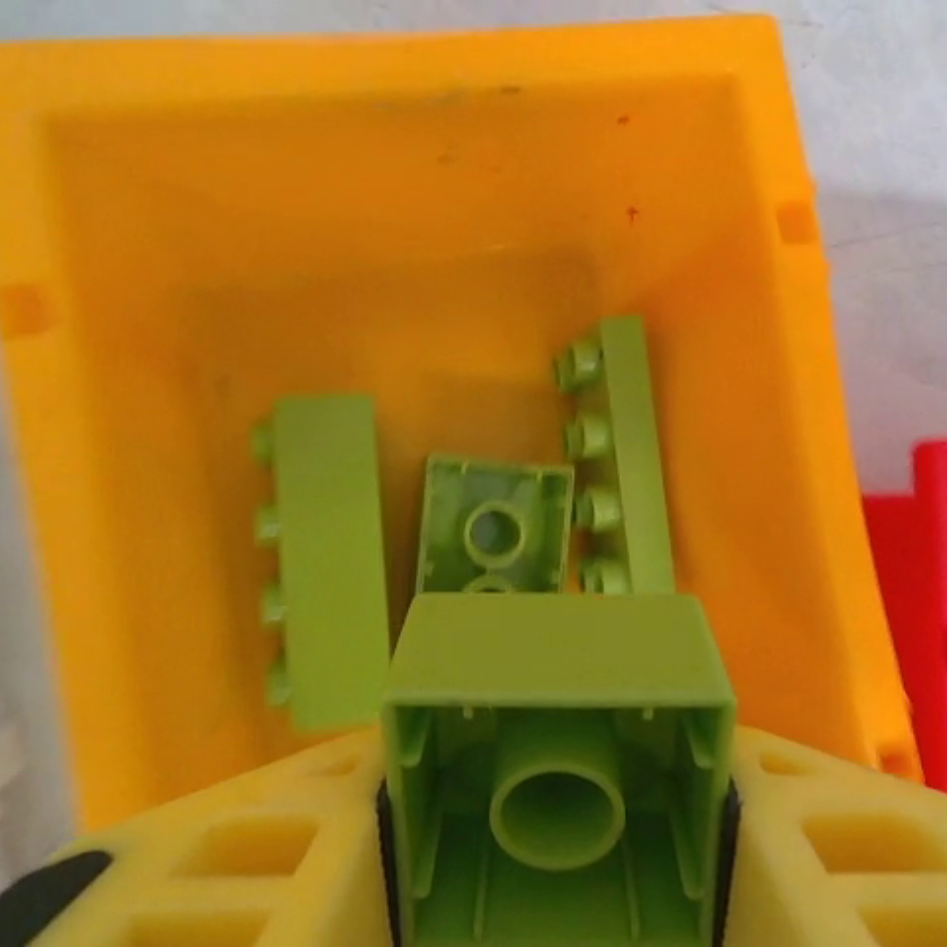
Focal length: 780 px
Which side of the image centre has room free of the orange bin near (227, 225), right or left?
1: left
2: right
Answer: 2
Which side of the gripper, right or left, faces toward the long green brick near (322, 521) in the camera image?
1: left
2: right
Answer: 1
